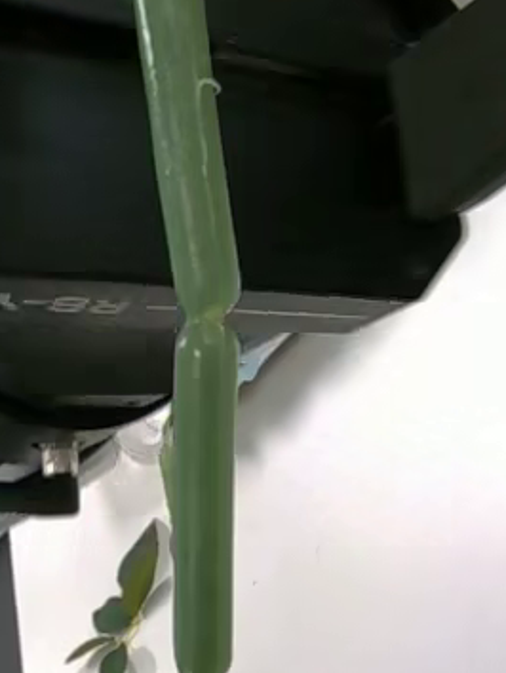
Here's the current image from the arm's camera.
Query: Determine whether the spot at [288, 172] or the spot at [103, 409] is closer to the camera. Reply in plain English.
Result: Between the spot at [288, 172] and the spot at [103, 409], the one that comes first in depth is the spot at [288, 172].
Query: For this photo, is the spot at [78, 622] or the spot at [339, 213] closer to the camera? Reply in plain English.
Result: In this photo, of the spot at [78, 622] and the spot at [339, 213], the one closer to the camera is the spot at [339, 213].
Query: Tell me how far into the scene the spot at [411, 65] sits, measured from the camera. Reply in plain English.
Result: From the viewpoint of this photo, the spot at [411, 65] is 0.145 m away.
Query: how far away is the spot at [411, 65] from the spot at [379, 244]
Reply in plain English.
Result: distance from the spot at [379, 244] to the spot at [411, 65] is roughly 0.033 m
Query: What depth does the camera see the spot at [379, 244] at? Reply in plain English.
Result: Relative to the camera, the spot at [379, 244] sits at a depth of 0.140 m.
Query: Checking: how far is the spot at [331, 573] from my camera right now? Reply in plain English.
Result: The z-distance from the camera to the spot at [331, 573] is 0.451 m.
Query: Estimate the true distance between the spot at [78, 622] and the spot at [331, 573]. Reply in plain English.
Result: Straight-line distance, the spot at [78, 622] to the spot at [331, 573]: 0.262 m.
Query: Quick check: how far is the spot at [339, 213] from the spot at [103, 409]? Reply in plain English.
Result: The segment joining the spot at [339, 213] and the spot at [103, 409] has a length of 0.073 m.
